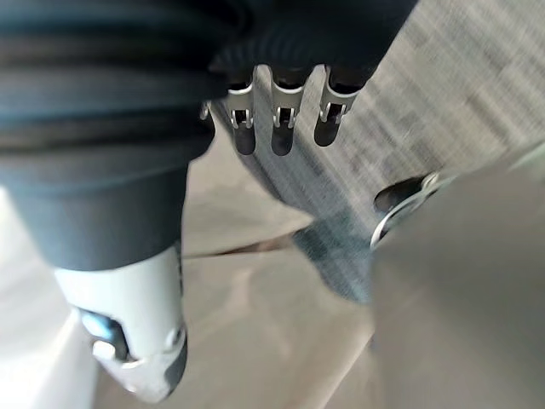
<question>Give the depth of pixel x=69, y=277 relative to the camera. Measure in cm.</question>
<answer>I'd estimate 6.2 cm.</answer>
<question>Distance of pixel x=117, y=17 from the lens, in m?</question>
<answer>0.038 m from the camera.</answer>
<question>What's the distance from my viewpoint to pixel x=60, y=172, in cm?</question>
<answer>Looks like 4.7 cm.</answer>
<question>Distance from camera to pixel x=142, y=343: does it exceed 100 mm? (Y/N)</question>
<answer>N</answer>
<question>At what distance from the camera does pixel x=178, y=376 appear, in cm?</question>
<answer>It's roughly 8.9 cm from the lens.</answer>
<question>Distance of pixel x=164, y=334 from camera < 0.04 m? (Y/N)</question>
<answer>N</answer>
